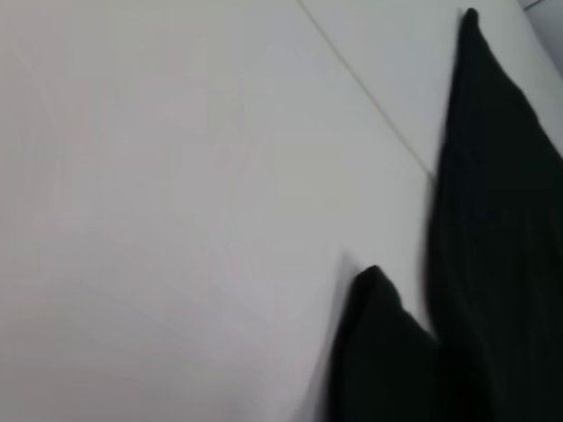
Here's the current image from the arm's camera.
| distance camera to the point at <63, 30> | 21 cm |
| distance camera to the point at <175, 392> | 19 cm |
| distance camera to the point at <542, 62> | 85 cm |
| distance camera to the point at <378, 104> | 39 cm |
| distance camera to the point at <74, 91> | 20 cm |
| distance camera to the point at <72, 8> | 21 cm |
